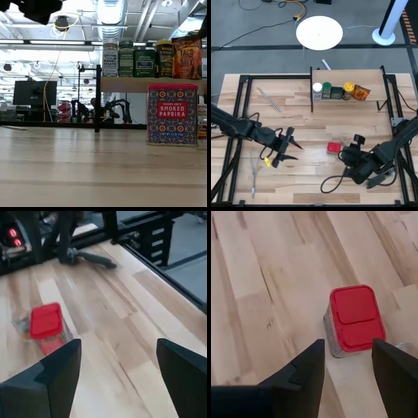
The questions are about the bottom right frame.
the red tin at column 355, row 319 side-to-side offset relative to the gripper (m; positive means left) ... -0.012
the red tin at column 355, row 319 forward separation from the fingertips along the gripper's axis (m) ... 0.074
